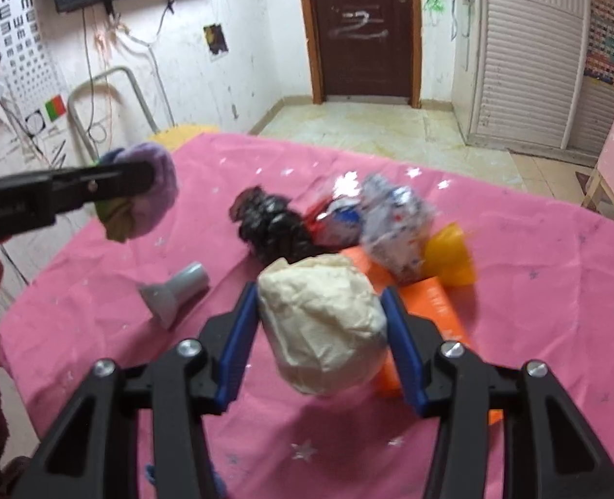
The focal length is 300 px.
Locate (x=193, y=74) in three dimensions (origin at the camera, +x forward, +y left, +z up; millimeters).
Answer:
(1263, 596, 878)

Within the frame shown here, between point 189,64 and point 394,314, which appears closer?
point 394,314

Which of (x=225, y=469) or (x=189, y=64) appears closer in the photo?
(x=225, y=469)

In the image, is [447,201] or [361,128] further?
[361,128]

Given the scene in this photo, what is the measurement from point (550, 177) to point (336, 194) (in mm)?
1880

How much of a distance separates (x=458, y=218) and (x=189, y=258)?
21.9cm

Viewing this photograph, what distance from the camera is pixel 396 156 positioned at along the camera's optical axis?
1639mm

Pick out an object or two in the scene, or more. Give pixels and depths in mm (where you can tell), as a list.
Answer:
- black plastic bag (271,223): 189 mm
- crumpled white paper ball (322,318): 99 mm
- orange box (436,303): 151 mm
- red wrapper (339,214): 198 mm
- yellow cup (451,249): 163 mm
- blue scrap (217,478)

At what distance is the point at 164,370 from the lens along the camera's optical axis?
6.9cm

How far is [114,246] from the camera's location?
9.79 inches

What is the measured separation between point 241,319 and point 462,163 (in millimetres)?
1781

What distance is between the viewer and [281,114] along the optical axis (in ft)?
7.398

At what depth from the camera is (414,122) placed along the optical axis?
192.3 centimetres

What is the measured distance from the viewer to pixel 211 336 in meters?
0.087

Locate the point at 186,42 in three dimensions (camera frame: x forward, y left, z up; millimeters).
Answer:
(1138, 619, 1008)

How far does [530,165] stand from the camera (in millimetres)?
1437

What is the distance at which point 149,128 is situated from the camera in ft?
3.489

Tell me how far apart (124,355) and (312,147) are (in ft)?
0.887
